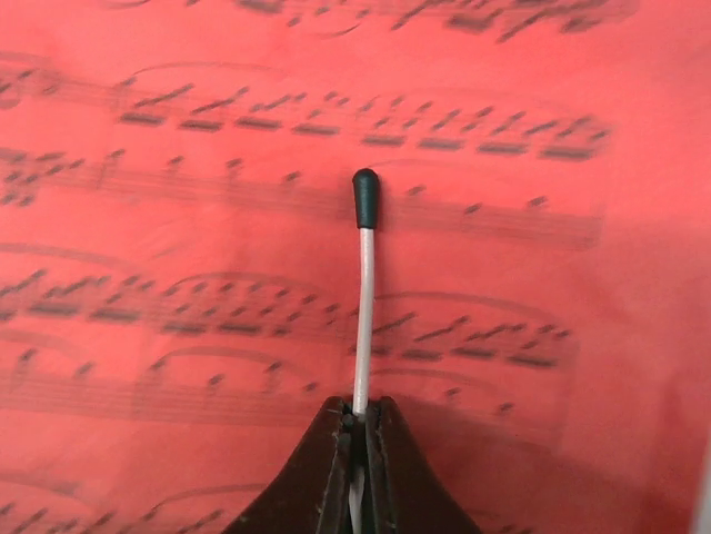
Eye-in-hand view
[request] How far does the camera sit from point (128,154)? Tell me briefly.
[reply] Roughly 3.8 inches.
[request] Tell me the distance from the viewpoint to point (303,245). Tell me briefly.
[reply] Somewhere near 3.8 inches.
[request] Find the distance between point (281,106) and the camera. Tell me briefly.
[reply] 3.9 inches, roughly.
[request] Along the viewing direction, how far away is point (122,355)? Tell me briefly.
[reply] It's 3.8 inches away.
[request] Please verify whether the lens is less than 9 inches from point (692,369). Write 1 for yes and 0 for no.
[reply] 1
[request] how about point (230,208), is it farther than 2 inches from the camera
Write 1 for yes and 0 for no.
[reply] 1
